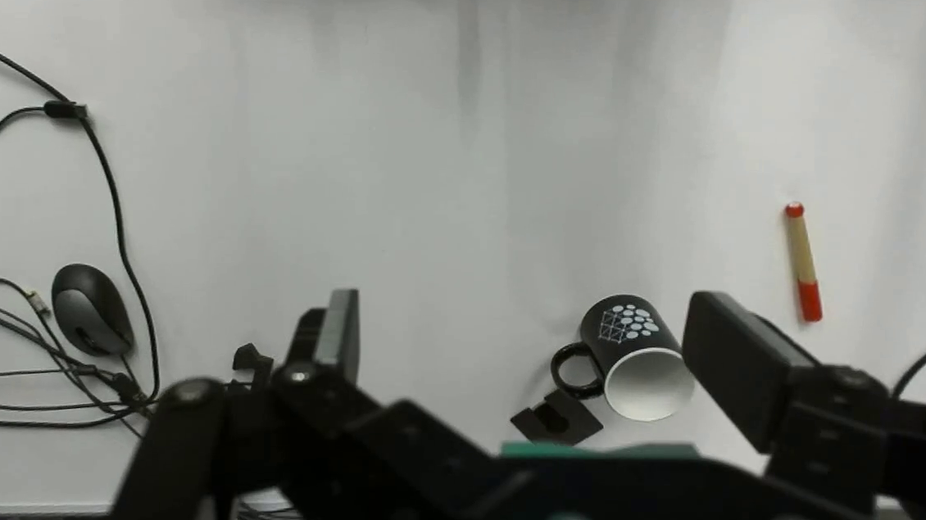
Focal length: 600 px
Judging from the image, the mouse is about 106 mm long.
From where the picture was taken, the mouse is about 642 mm away.
